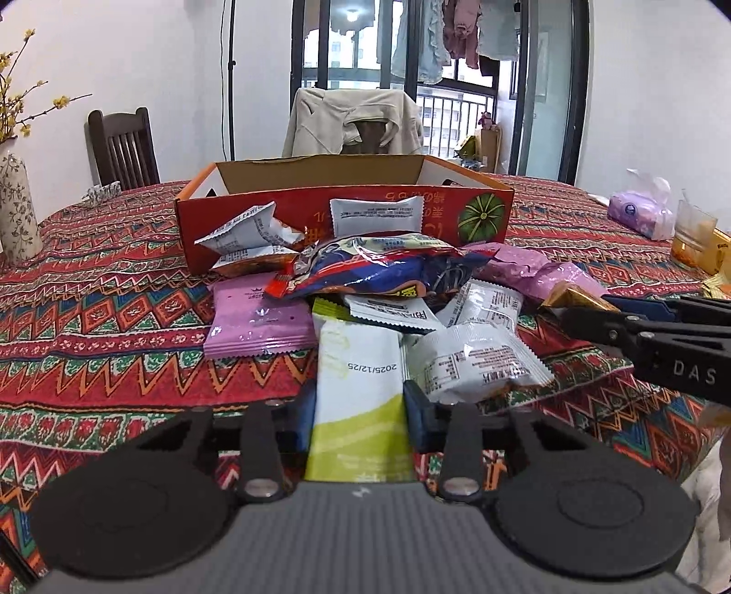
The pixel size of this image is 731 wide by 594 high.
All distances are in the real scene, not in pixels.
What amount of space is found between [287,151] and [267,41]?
925 millimetres

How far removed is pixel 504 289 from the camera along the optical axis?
0.251 meters

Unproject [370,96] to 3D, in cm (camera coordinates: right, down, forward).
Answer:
(2.9, -79.8, 113.9)

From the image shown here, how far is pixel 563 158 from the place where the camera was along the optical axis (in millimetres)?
2341

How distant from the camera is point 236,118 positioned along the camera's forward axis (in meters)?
1.526

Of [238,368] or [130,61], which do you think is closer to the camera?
[238,368]

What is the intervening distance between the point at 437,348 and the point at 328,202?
0.162 meters

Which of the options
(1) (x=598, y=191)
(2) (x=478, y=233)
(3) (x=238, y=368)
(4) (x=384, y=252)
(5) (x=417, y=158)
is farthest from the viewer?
(1) (x=598, y=191)

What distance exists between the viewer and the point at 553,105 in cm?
224.9

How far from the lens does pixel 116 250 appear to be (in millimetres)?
340

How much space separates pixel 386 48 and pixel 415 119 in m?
1.143

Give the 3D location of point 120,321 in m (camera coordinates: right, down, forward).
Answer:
(-0.189, 0.013, 0.219)

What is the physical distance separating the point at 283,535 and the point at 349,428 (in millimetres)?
73

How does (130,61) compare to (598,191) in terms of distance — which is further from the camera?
(598,191)

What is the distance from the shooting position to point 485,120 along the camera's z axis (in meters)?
3.521

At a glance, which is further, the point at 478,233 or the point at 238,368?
the point at 478,233

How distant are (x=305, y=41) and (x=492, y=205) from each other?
2015 millimetres

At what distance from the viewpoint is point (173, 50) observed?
1.088 metres

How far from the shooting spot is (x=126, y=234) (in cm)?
37.9

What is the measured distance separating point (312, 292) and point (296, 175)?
0.323 meters

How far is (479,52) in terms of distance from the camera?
7.857ft

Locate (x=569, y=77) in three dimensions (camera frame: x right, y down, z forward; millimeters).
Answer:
(1727, -1905, 1994)

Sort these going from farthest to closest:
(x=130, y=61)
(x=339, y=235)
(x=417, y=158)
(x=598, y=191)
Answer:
(x=598, y=191) → (x=130, y=61) → (x=417, y=158) → (x=339, y=235)
